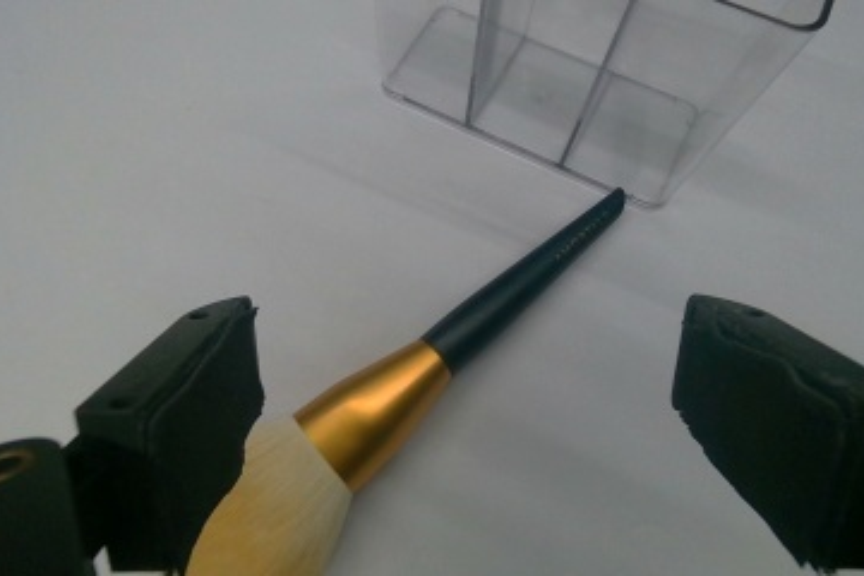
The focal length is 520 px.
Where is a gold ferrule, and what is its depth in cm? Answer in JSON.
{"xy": [358, 421], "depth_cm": 15.4}
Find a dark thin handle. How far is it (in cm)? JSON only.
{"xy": [474, 322], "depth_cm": 17.3}
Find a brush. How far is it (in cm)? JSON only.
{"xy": [320, 452], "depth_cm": 14.9}
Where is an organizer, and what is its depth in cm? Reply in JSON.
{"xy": [608, 87], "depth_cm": 16.2}
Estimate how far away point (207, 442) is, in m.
0.074
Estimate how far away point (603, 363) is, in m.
0.182
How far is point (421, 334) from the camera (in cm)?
18.6
